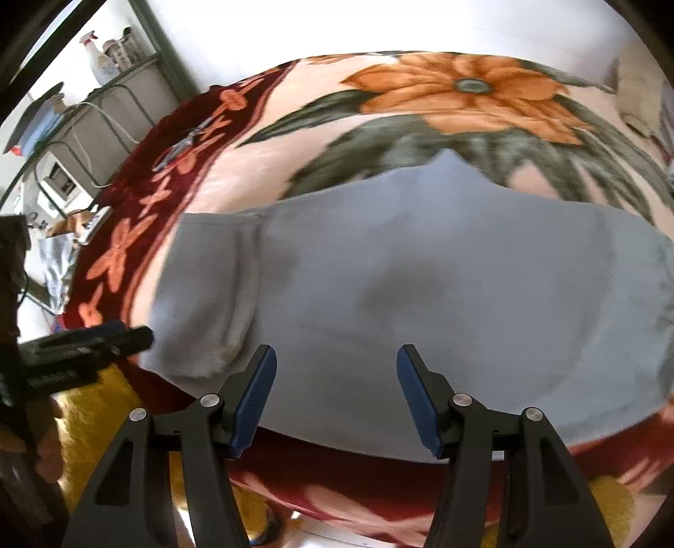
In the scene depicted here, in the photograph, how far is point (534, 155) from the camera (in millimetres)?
193

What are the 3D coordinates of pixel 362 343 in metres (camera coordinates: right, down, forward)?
(0.015, 0.037, 0.161)

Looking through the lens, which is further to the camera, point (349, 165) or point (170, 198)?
point (170, 198)

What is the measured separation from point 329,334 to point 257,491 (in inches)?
6.68

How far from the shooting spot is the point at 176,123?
1.713ft

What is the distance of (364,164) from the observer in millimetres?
241

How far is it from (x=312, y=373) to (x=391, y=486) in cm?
9.8

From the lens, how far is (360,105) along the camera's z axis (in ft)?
1.188

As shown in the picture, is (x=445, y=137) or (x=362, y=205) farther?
(x=445, y=137)

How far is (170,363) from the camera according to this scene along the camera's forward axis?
17.3cm

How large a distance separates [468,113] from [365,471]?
0.424 m

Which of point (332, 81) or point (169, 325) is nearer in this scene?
point (169, 325)

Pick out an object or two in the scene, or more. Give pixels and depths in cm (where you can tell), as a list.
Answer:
- metal shelf [84, 118]
- floral blanket [464, 89]: 33.2 cm
- yellow cushion [97, 422]

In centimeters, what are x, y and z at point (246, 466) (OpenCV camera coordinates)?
(-7.5, 14.8, 16.4)

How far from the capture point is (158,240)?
285 mm

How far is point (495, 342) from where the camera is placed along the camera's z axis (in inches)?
5.34

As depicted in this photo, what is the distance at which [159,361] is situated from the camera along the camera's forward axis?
0.174 meters

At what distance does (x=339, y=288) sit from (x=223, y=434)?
12.8 centimetres
